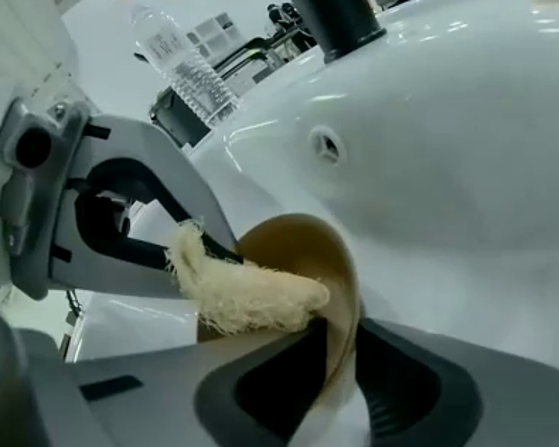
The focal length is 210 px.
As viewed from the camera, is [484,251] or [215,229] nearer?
[484,251]

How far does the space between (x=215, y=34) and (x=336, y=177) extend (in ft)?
14.357

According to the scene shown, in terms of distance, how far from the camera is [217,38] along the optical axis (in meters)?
2.994

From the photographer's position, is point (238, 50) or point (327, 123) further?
point (238, 50)

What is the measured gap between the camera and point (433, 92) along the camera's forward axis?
0.056 meters

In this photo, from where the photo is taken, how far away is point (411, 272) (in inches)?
4.01

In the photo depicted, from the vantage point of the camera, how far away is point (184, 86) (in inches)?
11.47

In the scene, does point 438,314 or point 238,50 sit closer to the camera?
point 438,314

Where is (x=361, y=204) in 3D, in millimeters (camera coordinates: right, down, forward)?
(49, -12, 121)

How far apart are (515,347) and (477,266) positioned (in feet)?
0.137

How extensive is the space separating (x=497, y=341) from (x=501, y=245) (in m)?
0.044

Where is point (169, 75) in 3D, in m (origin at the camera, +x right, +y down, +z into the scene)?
(-0.173, -0.208, 0.274)

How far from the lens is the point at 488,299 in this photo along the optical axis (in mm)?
64

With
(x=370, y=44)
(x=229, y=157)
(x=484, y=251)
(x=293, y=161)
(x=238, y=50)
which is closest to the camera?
(x=484, y=251)

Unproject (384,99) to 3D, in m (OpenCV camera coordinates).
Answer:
(0.042, -0.053, 0.074)

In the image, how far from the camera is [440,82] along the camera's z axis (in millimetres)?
53

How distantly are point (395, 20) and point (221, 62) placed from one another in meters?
1.083

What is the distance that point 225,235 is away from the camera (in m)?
0.116

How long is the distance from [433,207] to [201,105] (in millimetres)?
349

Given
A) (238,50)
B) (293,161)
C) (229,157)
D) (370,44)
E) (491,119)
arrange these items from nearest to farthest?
1. (491,119)
2. (370,44)
3. (293,161)
4. (229,157)
5. (238,50)

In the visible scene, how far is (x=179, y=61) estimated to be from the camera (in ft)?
0.854

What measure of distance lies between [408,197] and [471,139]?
0.043m

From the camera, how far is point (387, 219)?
11.0 cm
